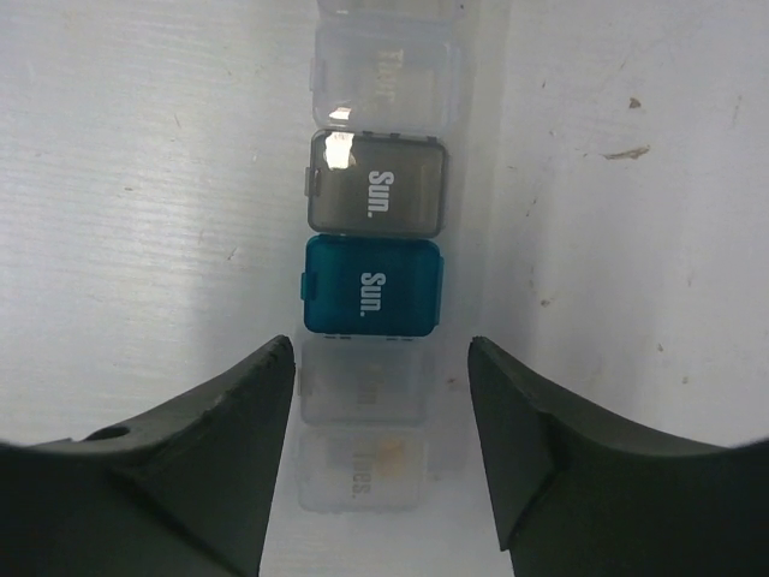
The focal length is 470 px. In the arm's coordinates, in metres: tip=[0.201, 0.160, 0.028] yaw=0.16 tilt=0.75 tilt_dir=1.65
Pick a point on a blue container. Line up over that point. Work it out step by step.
Blue container: pixel (364, 285)
Where the gripper would land: (379, 339)
Offset right in the image ≈ -0.006 m
Offset up in the image ≈ 0.022 m
Image right, in the arm's axes = (cos(yaw), sin(yaw)) = (cos(0.16), sin(0.16)) = (0.987, 0.159)
Image up, in the arm's axes = (-sin(yaw), cos(yaw)) = (-0.159, 0.987)
Move = offset right × image right + offset up × image up = -0.006 × (0.987, 0.159) + 0.022 × (-0.159, 0.987) = (-0.009, 0.021) m
Goal = tip + move = (0.201, 0.160) + (-0.009, 0.021) = (0.192, 0.181) m
Length of the move = √((-0.009)² + 0.021²) = 0.023 m
Lined up already (within 0.02 m)? 0.023 ≥ 0.02, so no
